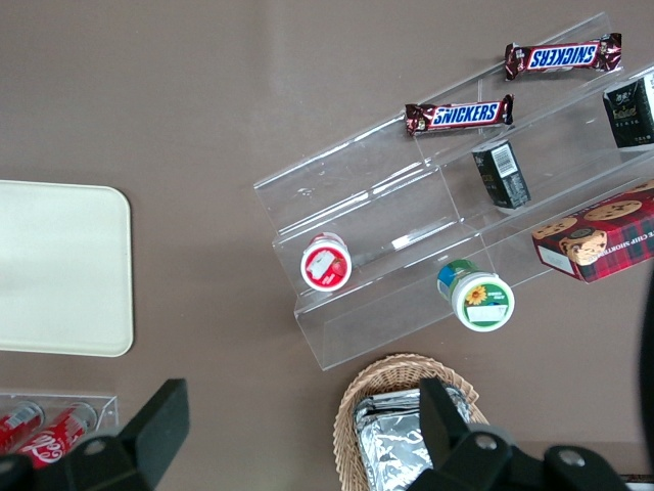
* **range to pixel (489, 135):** 537 mm
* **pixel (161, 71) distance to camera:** 547 mm
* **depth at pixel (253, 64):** 544 mm
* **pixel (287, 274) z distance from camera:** 595 mm
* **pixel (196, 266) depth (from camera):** 594 mm
